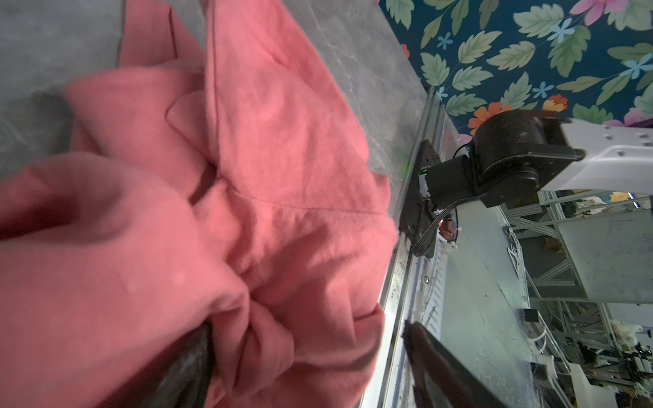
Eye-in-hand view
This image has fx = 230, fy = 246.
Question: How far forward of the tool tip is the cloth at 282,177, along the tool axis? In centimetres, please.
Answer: ~3.6 centimetres

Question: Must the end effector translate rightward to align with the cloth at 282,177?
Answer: no

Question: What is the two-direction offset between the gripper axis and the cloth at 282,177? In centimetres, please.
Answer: 1.3 centimetres to the left, 5.3 centimetres up

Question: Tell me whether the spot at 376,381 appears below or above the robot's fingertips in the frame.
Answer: below

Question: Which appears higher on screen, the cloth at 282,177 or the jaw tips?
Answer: the cloth at 282,177

